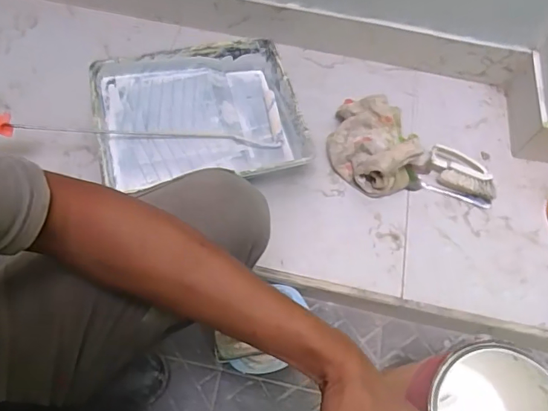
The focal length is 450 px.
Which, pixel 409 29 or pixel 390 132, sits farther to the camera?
pixel 409 29

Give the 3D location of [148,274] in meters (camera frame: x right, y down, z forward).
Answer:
(-0.098, 0.054, 0.347)

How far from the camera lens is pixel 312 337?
35.2cm

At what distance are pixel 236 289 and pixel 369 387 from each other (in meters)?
0.122

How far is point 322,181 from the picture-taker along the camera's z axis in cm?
80.1

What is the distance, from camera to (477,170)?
79.2 cm

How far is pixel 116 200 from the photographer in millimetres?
368

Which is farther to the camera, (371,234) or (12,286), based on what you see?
(371,234)

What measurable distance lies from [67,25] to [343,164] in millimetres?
659

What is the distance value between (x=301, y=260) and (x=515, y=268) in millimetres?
351

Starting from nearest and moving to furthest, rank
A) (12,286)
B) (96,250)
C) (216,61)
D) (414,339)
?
(96,250) < (12,286) < (414,339) < (216,61)

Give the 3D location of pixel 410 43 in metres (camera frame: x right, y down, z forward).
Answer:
(0.262, -0.313, 0.891)

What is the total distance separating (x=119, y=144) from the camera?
0.751 meters

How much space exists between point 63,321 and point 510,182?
0.764 meters

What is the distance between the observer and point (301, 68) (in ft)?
3.068

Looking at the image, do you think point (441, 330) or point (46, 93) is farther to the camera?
point (46, 93)

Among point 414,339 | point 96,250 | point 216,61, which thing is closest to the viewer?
point 96,250

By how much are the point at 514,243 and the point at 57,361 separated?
0.712m

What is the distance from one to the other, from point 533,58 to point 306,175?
0.477 metres

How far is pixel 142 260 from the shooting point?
346 millimetres

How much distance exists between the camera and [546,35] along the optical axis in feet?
2.797

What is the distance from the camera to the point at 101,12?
0.937 metres

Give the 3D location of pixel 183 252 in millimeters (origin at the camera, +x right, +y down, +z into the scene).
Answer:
(-72, 38, 356)
